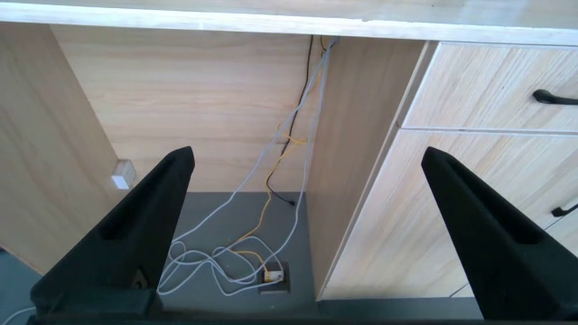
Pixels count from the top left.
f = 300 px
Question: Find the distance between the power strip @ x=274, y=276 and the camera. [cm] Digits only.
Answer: 116

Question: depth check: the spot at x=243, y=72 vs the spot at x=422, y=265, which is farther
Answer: spot at x=243, y=72

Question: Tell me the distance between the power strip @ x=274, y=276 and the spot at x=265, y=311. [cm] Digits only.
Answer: 12

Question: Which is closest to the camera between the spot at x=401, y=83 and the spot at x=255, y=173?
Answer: spot at x=401, y=83

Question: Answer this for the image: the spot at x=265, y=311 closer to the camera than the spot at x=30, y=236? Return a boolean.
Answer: False

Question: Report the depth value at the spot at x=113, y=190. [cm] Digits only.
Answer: 116

